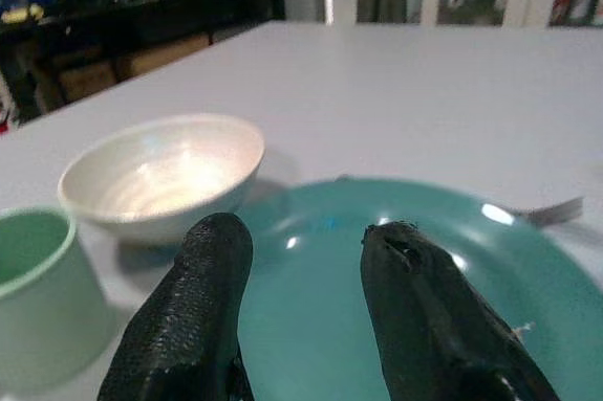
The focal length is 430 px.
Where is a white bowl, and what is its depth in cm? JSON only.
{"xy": [170, 172], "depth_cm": 37.3}
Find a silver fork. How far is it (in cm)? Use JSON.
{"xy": [564, 212], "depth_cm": 31.0}
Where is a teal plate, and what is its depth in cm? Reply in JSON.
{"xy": [310, 353], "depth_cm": 22.9}
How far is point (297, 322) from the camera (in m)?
0.246
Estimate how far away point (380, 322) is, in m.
0.089
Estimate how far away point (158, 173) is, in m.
0.371
